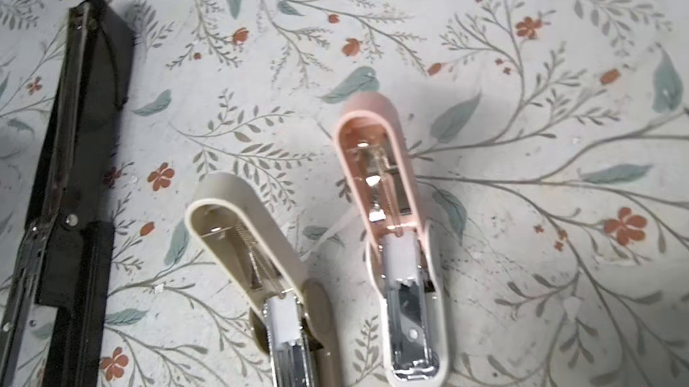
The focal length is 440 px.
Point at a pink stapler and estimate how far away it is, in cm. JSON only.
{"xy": [369, 142], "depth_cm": 15.4}
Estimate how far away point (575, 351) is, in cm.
17.1
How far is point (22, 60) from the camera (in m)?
0.32
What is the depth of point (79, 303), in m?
0.23
